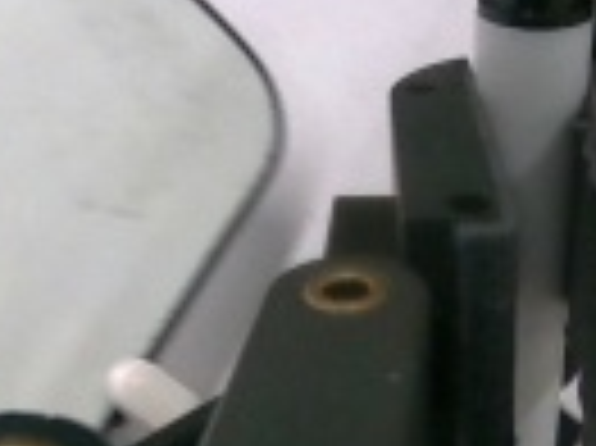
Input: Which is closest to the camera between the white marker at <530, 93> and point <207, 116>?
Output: white marker at <530, 93>
